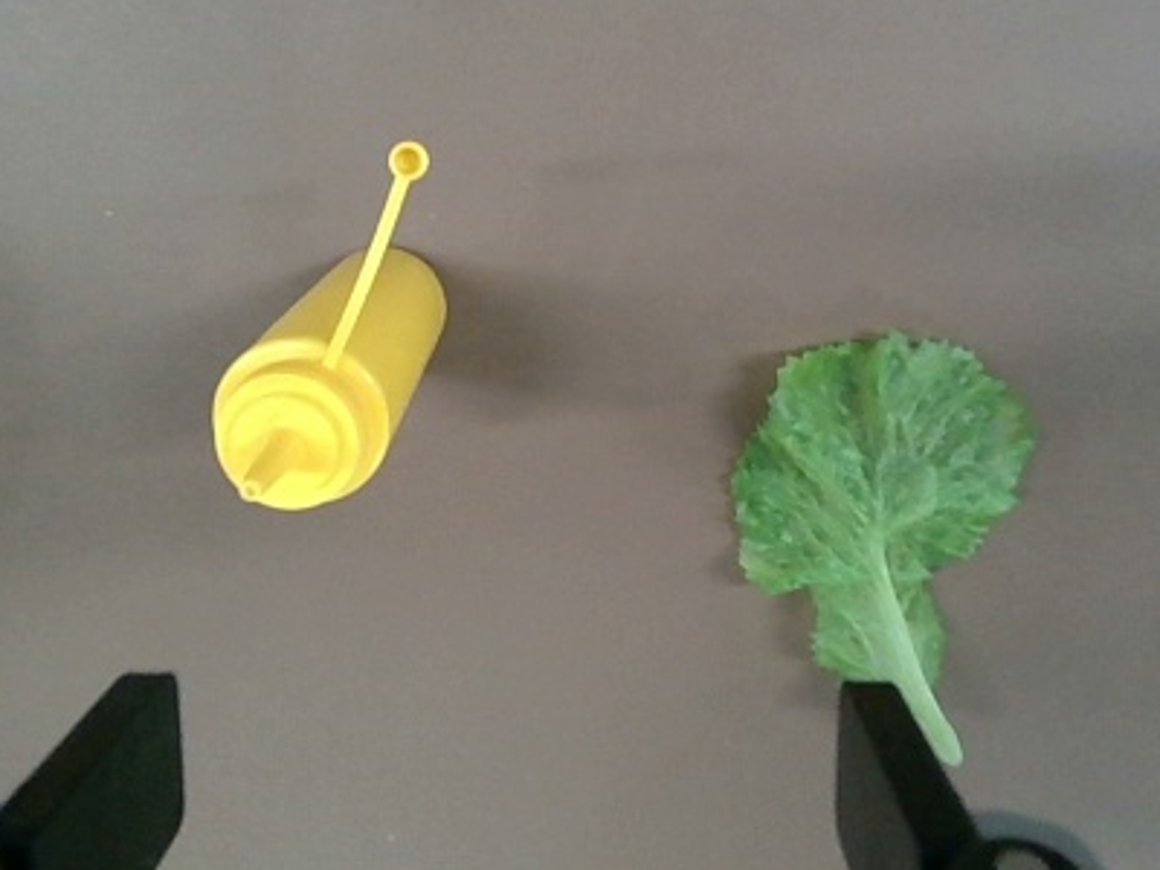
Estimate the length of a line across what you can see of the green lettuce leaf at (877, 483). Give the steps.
True span ≈ 13.7 cm
Opposite edges: (834, 671), (911, 341)
Span in the image = √((911 − 834)² + (671 − 341)²) = 339 px
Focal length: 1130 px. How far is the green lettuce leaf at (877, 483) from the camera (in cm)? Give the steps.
Distance = focal length × true span / span in the image = 1130 × 13.7 / 339 = 45.7 cm
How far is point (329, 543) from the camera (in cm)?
45.8
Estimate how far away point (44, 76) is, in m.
0.413
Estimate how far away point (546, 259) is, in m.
0.433
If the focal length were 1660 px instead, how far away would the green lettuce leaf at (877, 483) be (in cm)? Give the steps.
Distance = focal length × true span / span in the image = 1660 × 13.7 / 339 = 67.1 cm
